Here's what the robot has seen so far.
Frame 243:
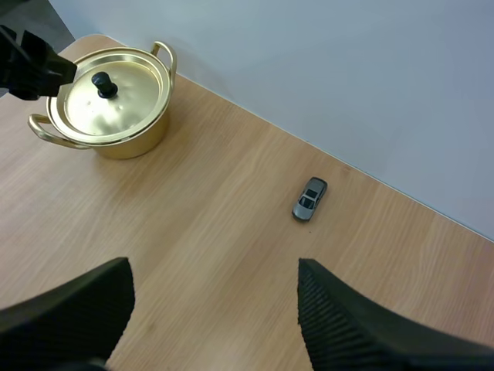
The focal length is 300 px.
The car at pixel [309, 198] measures 2.5 cm across.
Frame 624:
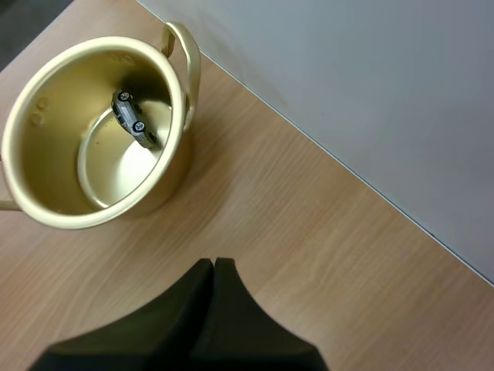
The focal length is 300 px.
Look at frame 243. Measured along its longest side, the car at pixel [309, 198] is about 6.4 cm.
